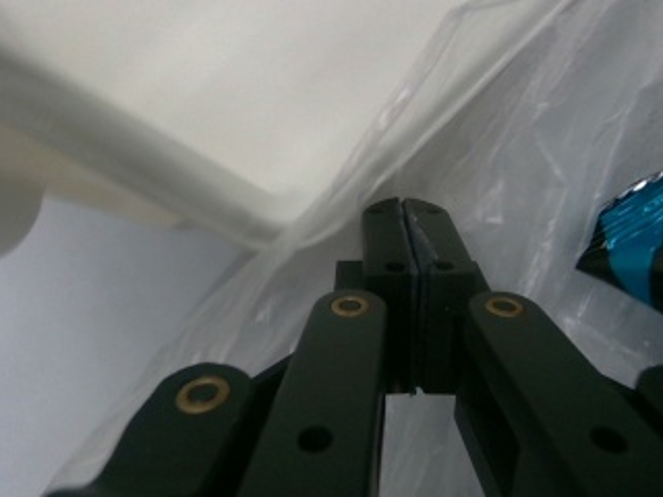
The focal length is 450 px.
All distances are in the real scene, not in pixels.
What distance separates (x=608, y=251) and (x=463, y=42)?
6.4 centimetres

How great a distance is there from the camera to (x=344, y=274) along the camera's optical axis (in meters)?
0.095

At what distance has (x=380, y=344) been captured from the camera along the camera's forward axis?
2.68 inches

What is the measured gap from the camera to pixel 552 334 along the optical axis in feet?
0.216

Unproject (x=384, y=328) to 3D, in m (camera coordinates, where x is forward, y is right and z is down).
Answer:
(0.072, 0.009, 0.013)

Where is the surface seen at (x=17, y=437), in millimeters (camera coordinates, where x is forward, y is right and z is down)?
(137, -90, 55)

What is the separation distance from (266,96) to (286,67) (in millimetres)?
11

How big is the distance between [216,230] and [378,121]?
5.4 cm

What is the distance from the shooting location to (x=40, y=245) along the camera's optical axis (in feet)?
0.504

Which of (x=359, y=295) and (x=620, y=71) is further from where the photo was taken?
(x=620, y=71)

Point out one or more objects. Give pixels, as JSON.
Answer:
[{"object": "thin film", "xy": [510, 156]}]

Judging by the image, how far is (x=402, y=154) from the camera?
116 mm

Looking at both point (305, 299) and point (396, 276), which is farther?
point (305, 299)

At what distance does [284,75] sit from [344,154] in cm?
3.9

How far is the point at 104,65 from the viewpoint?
0.545ft

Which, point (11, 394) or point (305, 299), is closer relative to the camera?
point (305, 299)

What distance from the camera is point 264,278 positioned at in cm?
11.4

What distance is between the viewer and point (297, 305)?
114 millimetres
